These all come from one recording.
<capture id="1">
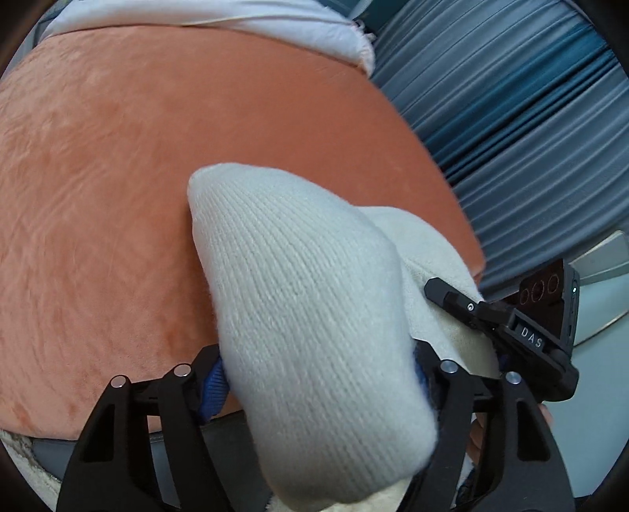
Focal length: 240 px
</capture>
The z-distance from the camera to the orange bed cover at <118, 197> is 8.0 inches.
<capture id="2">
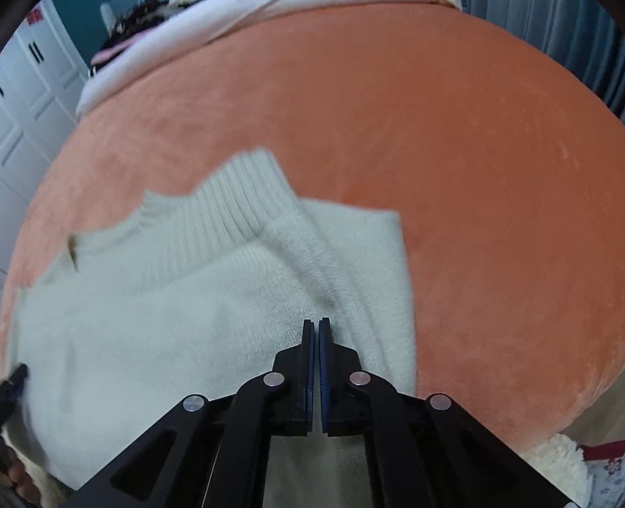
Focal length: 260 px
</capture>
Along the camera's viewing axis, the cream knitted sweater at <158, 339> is 5.1 inches out.
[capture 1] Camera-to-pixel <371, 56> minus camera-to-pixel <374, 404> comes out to 38.7 inches.
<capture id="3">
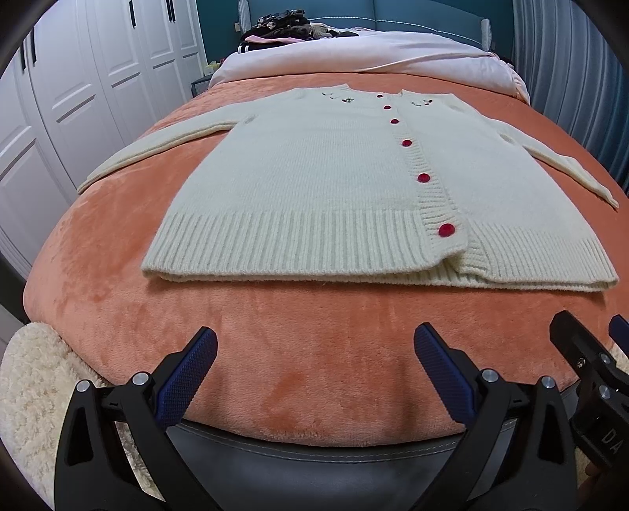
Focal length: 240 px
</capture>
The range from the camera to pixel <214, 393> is 4.6 inches.
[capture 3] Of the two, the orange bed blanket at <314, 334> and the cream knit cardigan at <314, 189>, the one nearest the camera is the orange bed blanket.
